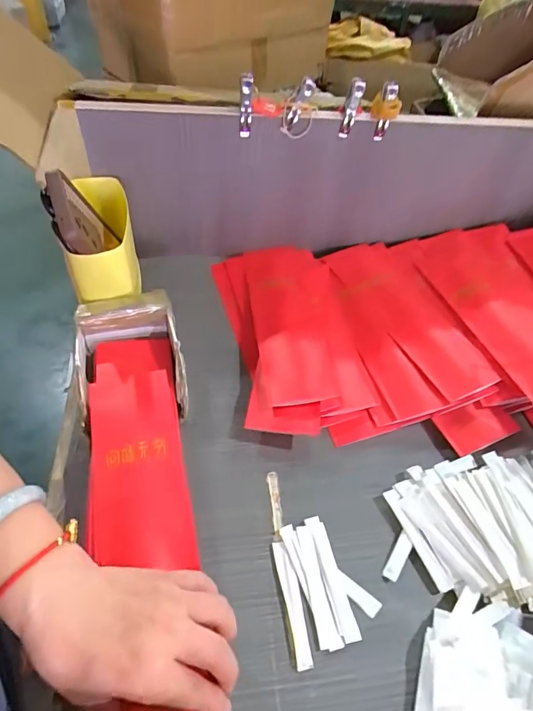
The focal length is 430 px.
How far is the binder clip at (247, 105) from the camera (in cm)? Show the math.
Edges: (247, 73), (246, 138)
Physical size ≈ 7.3 cm
Apparent size = √((247 − 246)² + (138 − 73)²) = 65 px
Depth = focal length × physical size ÷ apparent size = 430 × 7.3 ÷ 65 = 48.3 cm
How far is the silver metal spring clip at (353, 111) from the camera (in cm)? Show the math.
Edges: (360, 78), (340, 138)
Physical size ≈ 7.2 cm
Apparent size = √((360 − 340)² + (138 − 78)²) = 63 px
Depth = focal length × physical size ÷ apparent size = 430 × 7.2 ÷ 63 = 49.1 cm
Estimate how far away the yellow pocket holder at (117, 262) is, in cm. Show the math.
Edges: (86, 177), (108, 299)
Physical size ≈ 14.4 cm
Apparent size = √((108 − 86)² + (299 − 177)²) = 124 px
Depth = focal length × physical size ÷ apparent size = 430 × 14.4 ÷ 124 = 49.9 cm
